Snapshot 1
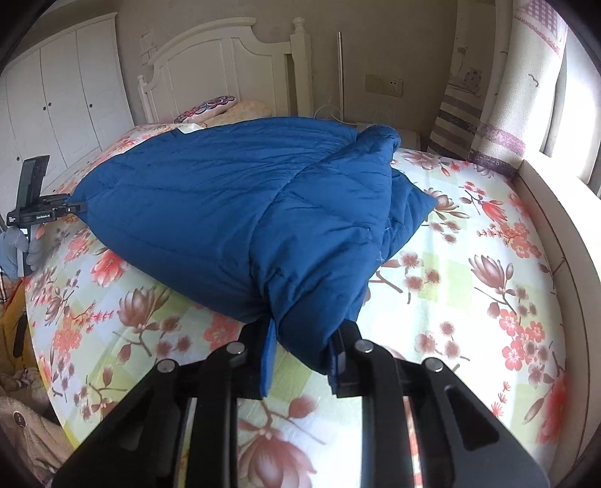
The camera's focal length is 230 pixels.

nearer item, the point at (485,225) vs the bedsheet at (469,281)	The bedsheet at (469,281).
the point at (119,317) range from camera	167 mm.
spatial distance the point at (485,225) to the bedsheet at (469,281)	107 mm.
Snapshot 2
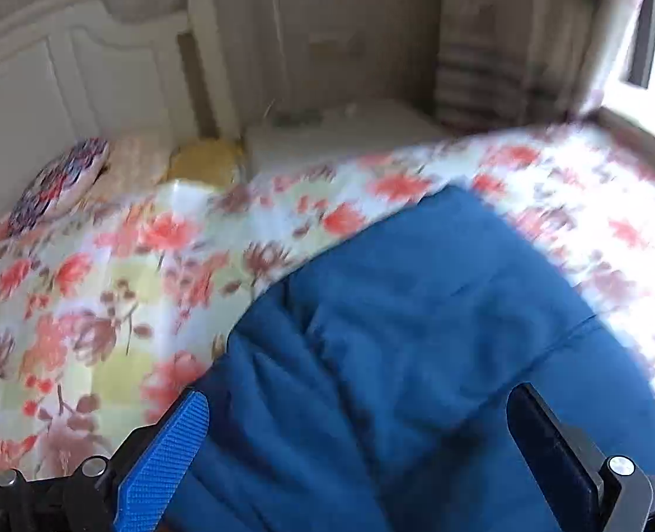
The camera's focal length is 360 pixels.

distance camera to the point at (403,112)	1117 mm.
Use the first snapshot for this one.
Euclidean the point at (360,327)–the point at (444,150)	727 mm.
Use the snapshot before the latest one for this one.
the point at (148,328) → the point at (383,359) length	187 mm.
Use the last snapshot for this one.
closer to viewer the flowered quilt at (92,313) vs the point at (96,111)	The flowered quilt at (92,313).
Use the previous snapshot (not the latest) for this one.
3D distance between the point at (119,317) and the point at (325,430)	204 mm.
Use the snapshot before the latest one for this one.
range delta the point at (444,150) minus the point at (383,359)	535 mm.
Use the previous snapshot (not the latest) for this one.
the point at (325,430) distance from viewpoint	108 mm.
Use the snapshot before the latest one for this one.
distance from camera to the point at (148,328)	161 mm.
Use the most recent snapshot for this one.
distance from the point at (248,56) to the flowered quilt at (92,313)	926 mm.
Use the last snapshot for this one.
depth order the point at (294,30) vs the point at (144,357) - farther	The point at (294,30).
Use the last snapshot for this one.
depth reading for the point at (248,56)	946 mm.
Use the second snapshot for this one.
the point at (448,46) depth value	841 mm.
